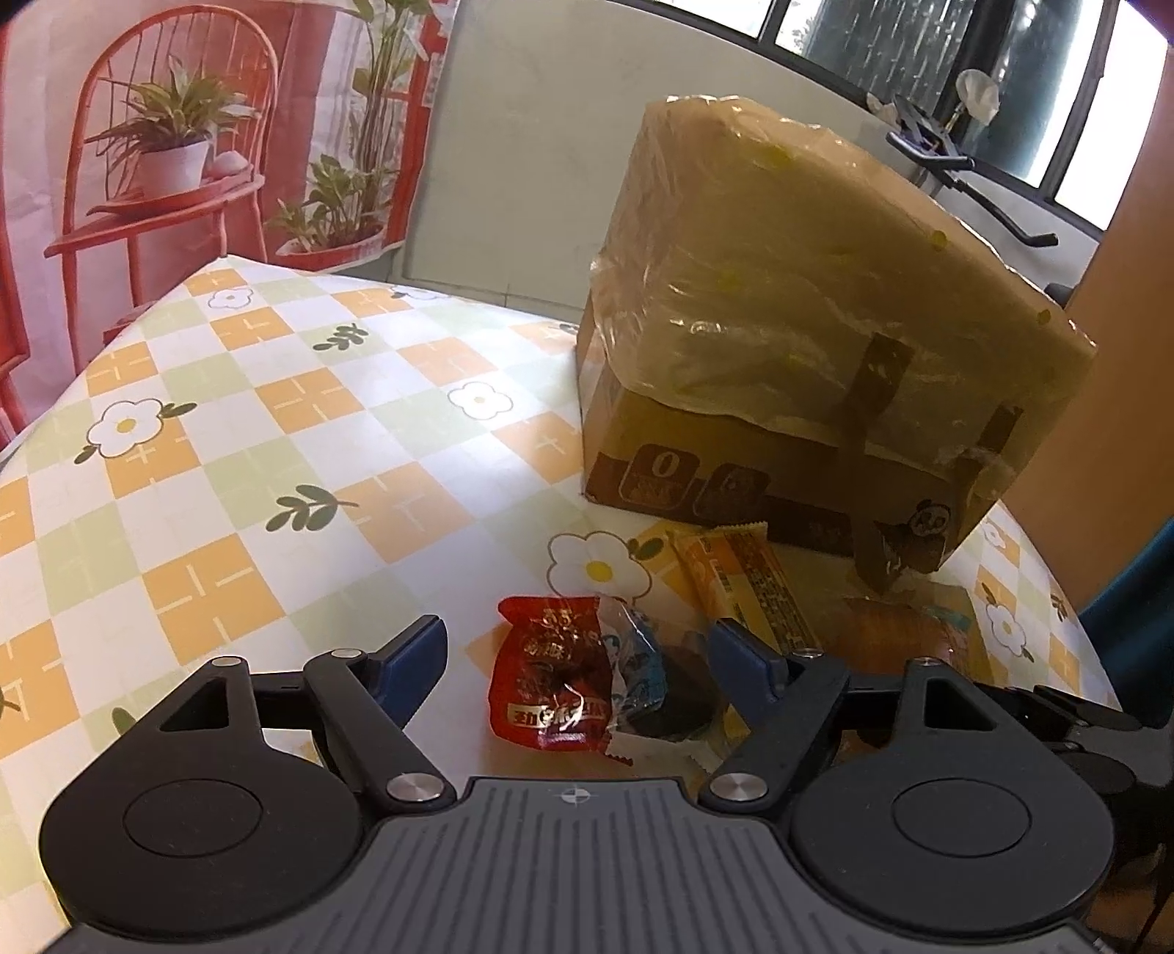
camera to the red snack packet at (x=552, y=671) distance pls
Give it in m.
roughly 0.216 meters
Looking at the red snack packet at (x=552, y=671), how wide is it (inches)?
roughly 1.9 inches
